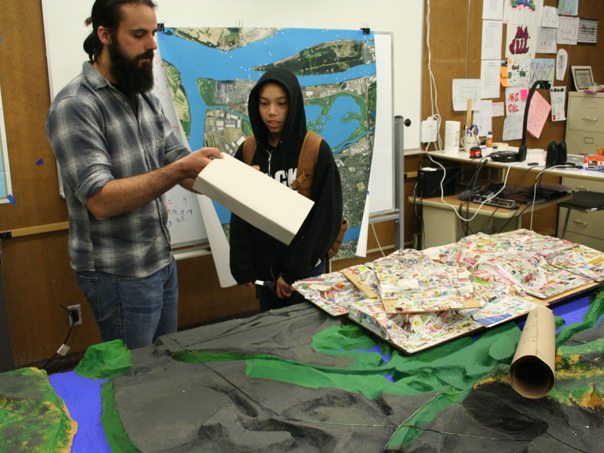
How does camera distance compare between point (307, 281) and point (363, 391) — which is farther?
point (307, 281)

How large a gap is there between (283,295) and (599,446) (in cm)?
121

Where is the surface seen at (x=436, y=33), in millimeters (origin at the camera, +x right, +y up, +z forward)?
(958, 1375, 3794)

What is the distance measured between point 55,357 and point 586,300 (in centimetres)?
248

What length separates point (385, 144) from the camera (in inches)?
127

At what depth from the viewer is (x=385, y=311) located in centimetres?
149

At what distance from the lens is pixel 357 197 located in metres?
3.11

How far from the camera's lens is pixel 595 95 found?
4.50 m

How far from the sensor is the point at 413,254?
1.88 meters

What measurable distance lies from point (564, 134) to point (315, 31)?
10.0 ft

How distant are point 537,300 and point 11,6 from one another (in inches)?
97.3

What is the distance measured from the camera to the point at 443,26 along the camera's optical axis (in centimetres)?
382

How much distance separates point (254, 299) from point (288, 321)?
5.92 feet

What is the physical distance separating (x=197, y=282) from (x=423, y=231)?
172 cm

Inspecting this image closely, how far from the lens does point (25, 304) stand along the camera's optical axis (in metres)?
2.63

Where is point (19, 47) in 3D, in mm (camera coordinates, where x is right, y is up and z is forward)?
(-1290, 816, 2425)

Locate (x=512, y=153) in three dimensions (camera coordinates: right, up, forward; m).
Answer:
(1.42, 0.49, 3.60)

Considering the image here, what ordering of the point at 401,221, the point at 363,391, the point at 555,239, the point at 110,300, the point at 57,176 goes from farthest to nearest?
the point at 401,221
the point at 57,176
the point at 555,239
the point at 110,300
the point at 363,391

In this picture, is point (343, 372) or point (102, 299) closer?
point (343, 372)

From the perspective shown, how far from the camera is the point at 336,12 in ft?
10.6

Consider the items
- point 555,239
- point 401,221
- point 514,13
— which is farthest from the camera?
point 514,13

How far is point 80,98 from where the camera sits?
1600 millimetres

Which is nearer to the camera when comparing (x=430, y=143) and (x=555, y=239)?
(x=555, y=239)
